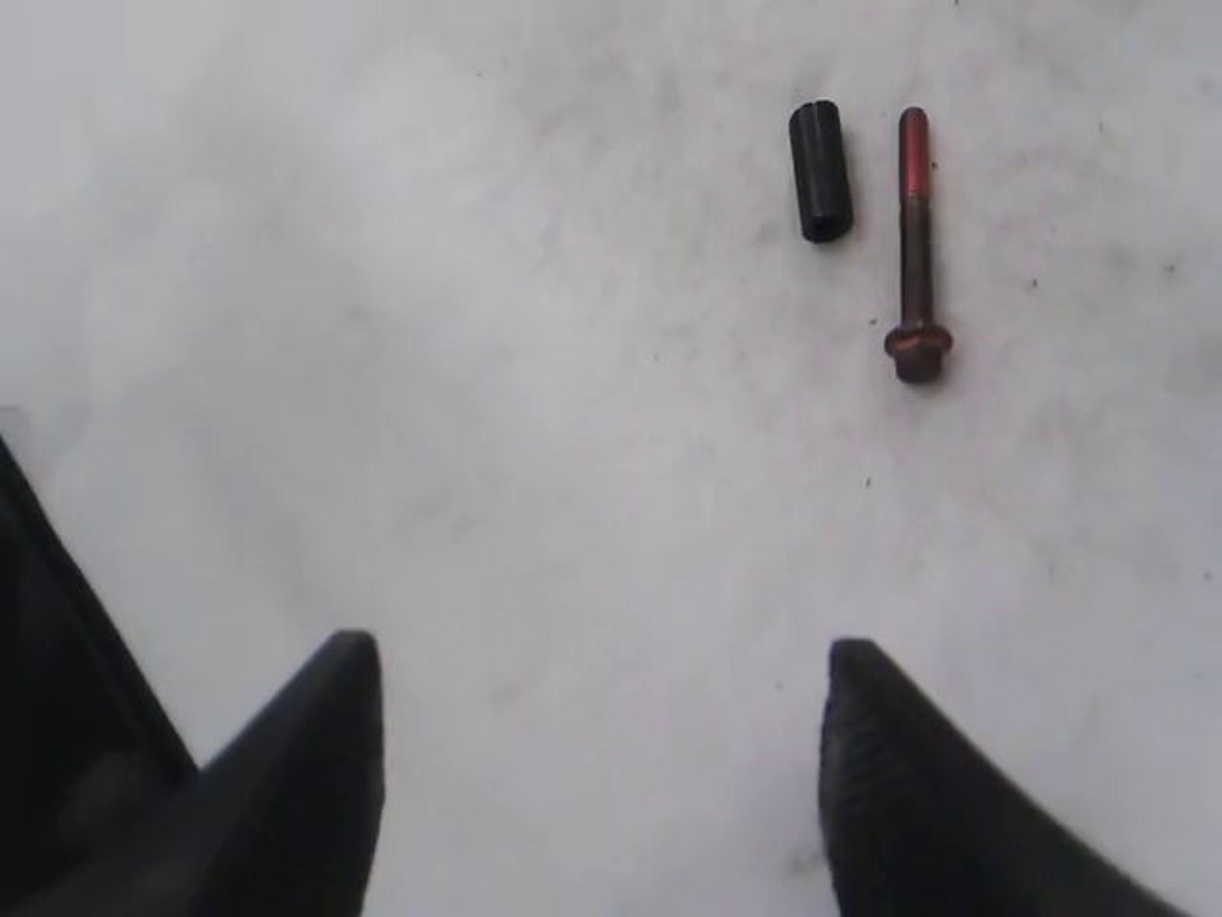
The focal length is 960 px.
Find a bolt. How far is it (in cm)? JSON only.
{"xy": [919, 344], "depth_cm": 24.5}
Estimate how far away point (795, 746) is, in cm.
24.7
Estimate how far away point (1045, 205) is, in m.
0.252
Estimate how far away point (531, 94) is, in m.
0.307
